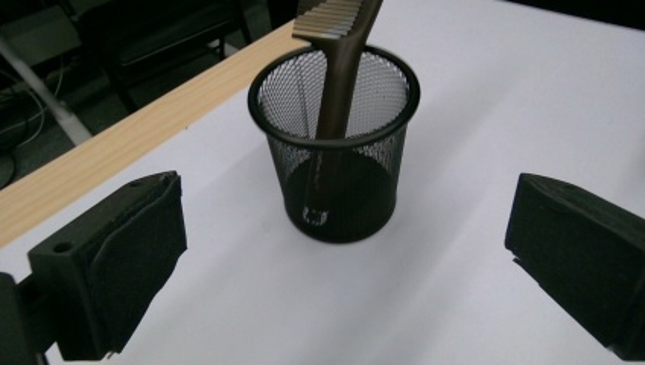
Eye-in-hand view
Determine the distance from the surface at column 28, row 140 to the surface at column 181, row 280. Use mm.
1594
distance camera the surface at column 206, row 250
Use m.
0.230
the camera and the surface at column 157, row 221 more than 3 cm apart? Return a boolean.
true
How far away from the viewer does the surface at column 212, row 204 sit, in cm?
25.5
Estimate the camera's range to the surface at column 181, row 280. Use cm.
21.7
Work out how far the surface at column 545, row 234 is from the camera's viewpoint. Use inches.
3.2
